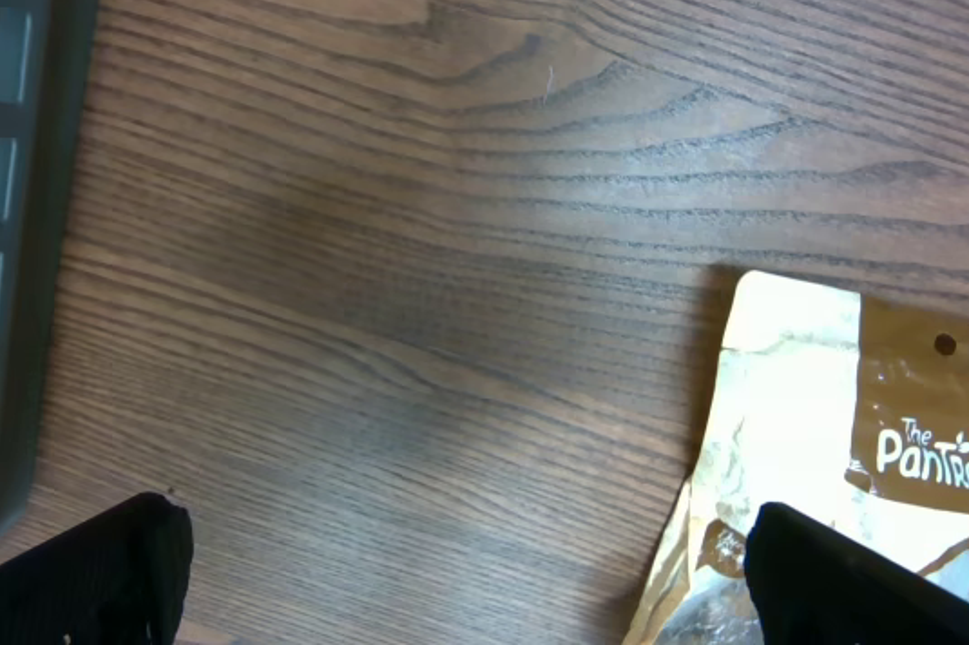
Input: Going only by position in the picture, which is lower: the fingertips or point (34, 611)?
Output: point (34, 611)
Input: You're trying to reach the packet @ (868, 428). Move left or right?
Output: right
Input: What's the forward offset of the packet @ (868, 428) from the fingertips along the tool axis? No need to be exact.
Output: approx. 9cm
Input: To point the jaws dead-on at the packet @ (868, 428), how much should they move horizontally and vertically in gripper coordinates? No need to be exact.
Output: right: 13cm, down: 4cm
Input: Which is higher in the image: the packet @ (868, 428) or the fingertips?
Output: the packet @ (868, 428)
